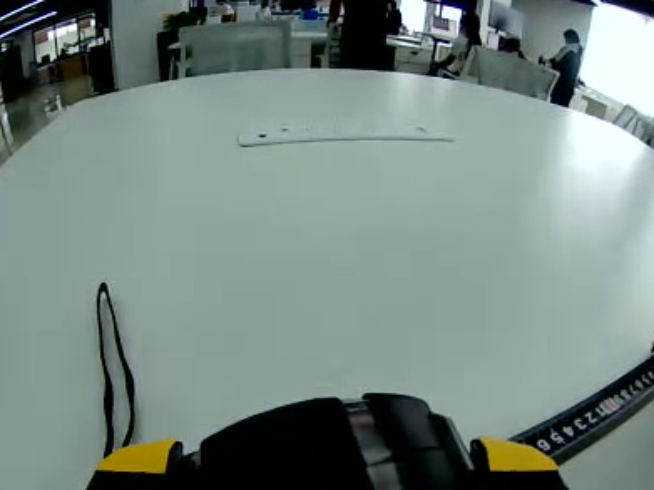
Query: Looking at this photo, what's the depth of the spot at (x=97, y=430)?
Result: ~5.1 inches.
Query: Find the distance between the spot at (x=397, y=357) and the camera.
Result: ~7.0 inches.
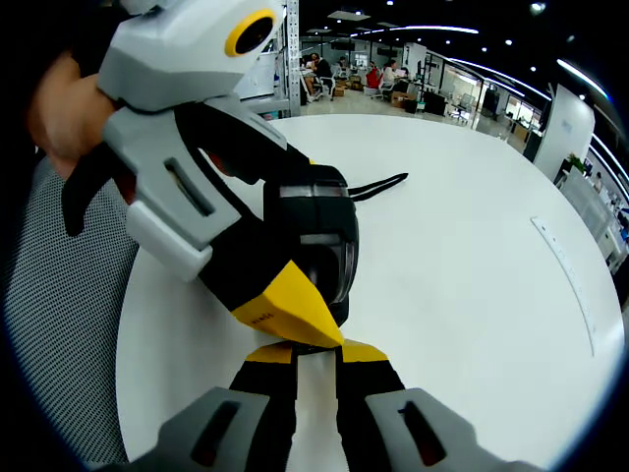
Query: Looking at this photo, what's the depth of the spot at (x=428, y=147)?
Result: ~13.3 inches.
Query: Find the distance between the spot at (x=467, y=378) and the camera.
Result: ~3.7 inches.
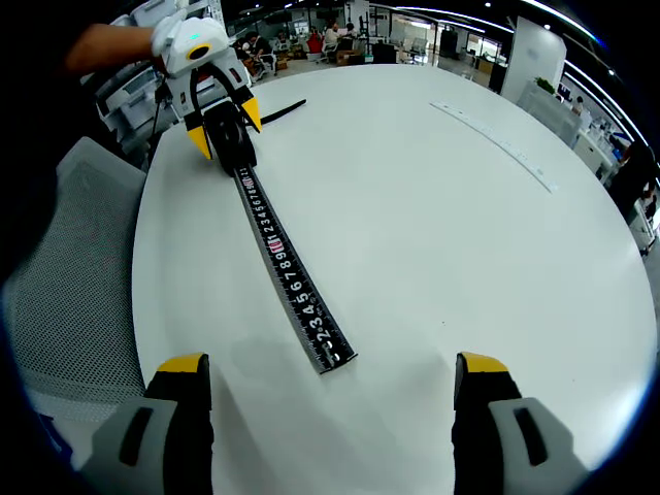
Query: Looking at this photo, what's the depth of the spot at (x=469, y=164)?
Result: ~9.2 inches.
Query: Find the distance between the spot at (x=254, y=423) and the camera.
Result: ~4.3 inches.
